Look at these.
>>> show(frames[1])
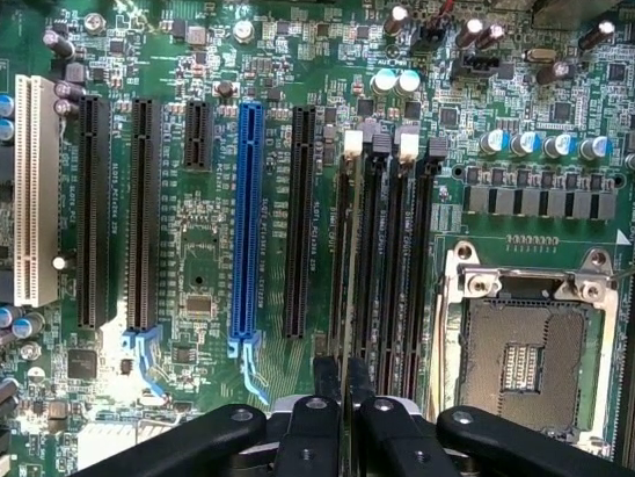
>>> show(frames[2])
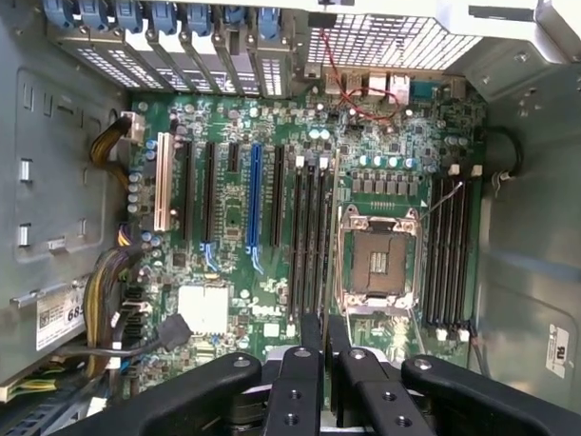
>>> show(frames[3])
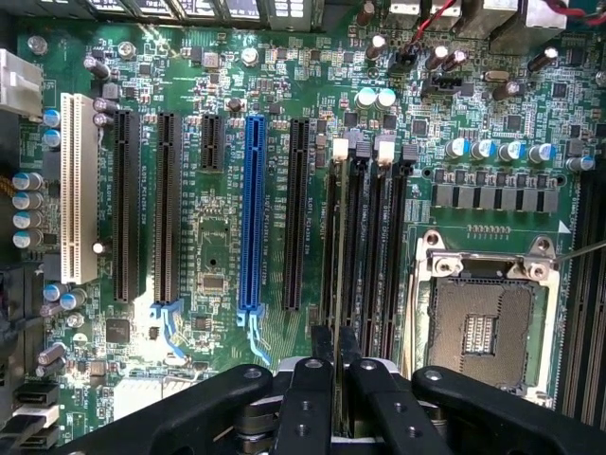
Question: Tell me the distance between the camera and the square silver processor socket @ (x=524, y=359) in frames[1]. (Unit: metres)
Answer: 0.191

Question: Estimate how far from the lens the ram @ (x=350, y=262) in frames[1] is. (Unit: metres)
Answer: 0.169

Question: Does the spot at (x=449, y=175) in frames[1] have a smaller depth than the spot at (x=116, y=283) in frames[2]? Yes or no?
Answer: Yes

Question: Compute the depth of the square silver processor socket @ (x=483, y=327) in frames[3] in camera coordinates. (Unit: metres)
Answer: 0.186

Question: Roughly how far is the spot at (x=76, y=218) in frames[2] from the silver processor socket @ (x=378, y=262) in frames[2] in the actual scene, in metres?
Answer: 0.250

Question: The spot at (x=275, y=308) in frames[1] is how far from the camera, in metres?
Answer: 0.186

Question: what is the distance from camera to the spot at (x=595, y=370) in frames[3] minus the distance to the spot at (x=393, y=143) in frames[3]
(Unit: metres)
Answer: 0.026

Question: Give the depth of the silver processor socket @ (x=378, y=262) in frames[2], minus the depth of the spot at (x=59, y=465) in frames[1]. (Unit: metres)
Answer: 0.156

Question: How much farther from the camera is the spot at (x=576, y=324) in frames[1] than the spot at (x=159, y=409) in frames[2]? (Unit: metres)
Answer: 0.110

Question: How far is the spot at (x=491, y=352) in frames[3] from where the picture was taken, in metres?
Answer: 0.187

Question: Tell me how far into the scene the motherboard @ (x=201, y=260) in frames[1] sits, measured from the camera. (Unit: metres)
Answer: 0.183

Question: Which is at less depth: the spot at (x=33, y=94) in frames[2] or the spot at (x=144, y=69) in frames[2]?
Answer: spot at (x=33, y=94) in frames[2]

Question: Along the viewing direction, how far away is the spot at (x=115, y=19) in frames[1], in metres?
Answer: 0.174

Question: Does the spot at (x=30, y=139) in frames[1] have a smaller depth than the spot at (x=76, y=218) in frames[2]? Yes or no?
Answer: Yes

